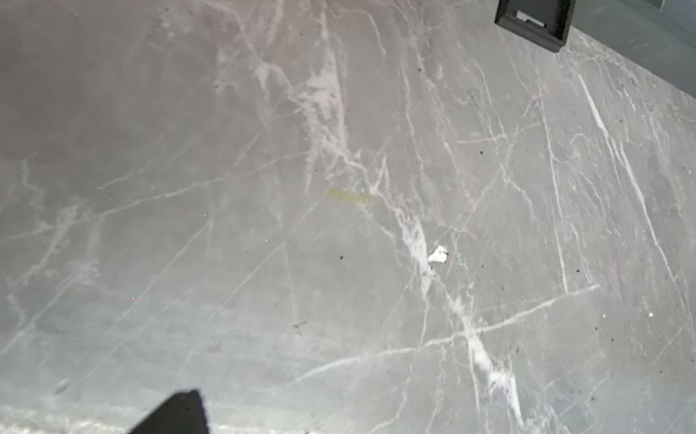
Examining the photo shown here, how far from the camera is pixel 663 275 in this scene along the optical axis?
10.56 inches

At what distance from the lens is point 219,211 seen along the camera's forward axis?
17.3 centimetres

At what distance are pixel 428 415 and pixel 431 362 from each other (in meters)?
0.02

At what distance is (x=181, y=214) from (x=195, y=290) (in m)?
0.02

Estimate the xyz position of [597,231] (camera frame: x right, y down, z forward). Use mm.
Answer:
(111, 7, 241)

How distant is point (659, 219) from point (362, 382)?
0.16 m

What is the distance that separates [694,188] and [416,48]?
182 mm

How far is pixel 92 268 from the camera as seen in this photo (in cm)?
16.5

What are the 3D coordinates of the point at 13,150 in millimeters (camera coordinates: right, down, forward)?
(-74, -16, 152)

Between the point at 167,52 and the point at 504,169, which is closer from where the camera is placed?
the point at 167,52

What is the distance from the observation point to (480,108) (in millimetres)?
201

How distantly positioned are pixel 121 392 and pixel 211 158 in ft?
0.20

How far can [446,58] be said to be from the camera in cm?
19.0

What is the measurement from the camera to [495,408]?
0.23m

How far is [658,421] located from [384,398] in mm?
170

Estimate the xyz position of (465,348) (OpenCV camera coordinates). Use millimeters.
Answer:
(46, 45, 222)

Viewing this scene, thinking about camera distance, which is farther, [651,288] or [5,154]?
[651,288]

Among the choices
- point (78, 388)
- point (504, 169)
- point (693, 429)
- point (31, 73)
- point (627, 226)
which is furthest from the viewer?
point (693, 429)

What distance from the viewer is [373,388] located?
0.21 meters

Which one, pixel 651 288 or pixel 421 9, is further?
pixel 651 288

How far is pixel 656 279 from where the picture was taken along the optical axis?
266 mm

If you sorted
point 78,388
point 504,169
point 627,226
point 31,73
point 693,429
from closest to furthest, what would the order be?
point 31,73, point 78,388, point 504,169, point 627,226, point 693,429

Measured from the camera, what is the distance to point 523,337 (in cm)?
23.4
